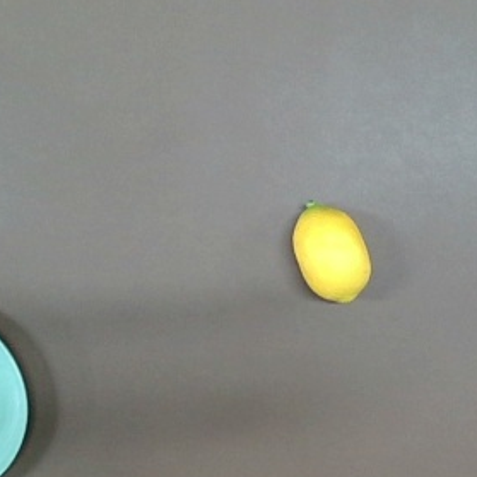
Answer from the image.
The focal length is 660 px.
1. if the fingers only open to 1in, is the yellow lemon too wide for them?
Yep.
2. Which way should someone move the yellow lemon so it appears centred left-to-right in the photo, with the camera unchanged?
Left.
